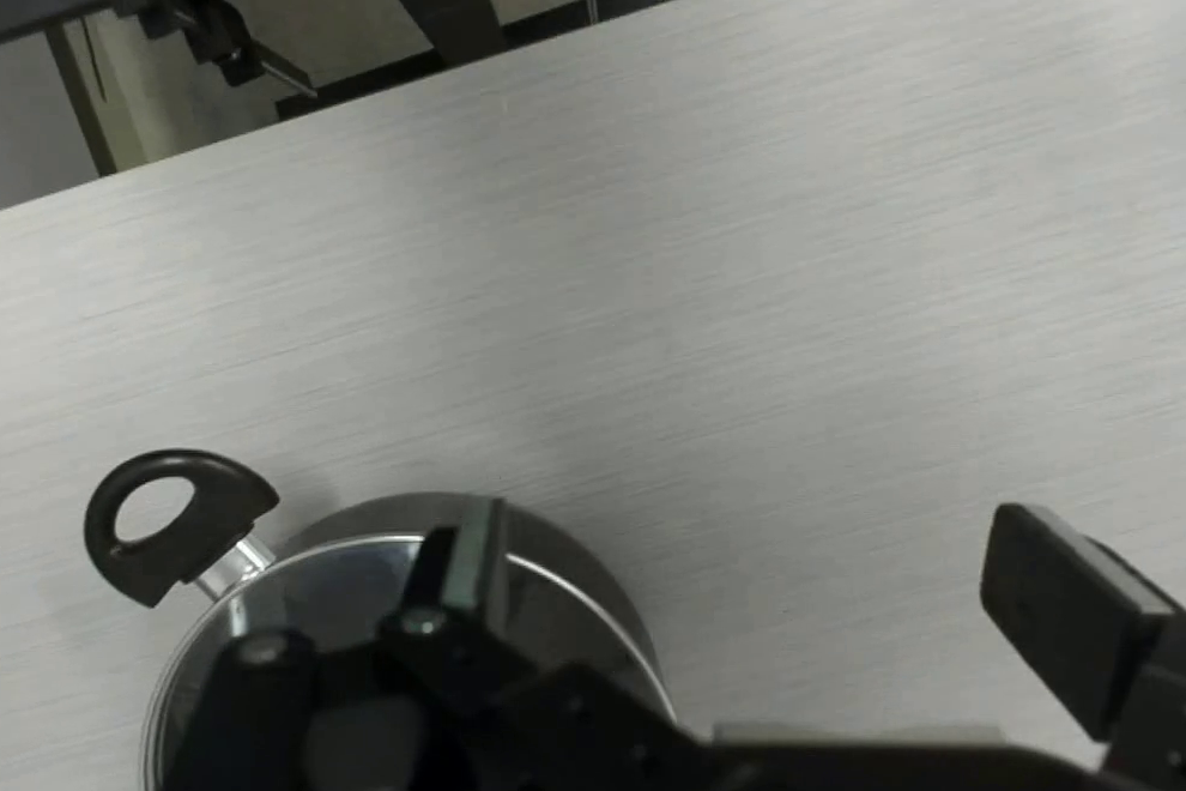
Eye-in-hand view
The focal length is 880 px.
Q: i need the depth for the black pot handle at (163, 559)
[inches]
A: It's roughly 15.3 inches from the lens.
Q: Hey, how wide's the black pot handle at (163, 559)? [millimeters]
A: It's about 78 millimeters across.
